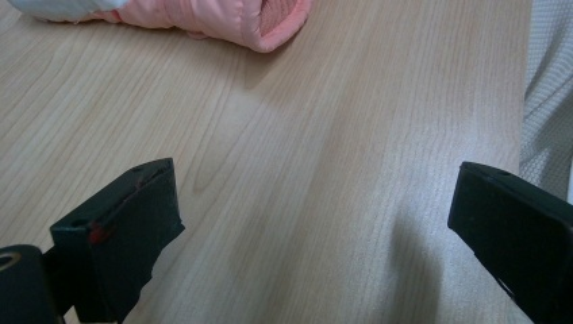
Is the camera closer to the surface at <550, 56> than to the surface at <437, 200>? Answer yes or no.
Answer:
no
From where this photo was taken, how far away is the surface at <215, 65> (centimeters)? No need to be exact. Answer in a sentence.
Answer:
I'd say 16 centimetres.
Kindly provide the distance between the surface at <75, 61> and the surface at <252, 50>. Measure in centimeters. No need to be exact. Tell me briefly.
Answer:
Somewhere around 11 centimetres.
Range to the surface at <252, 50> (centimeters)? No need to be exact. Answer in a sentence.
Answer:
I'd estimate 16 centimetres.
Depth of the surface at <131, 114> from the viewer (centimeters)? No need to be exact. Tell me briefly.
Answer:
Estimated at 15 centimetres.
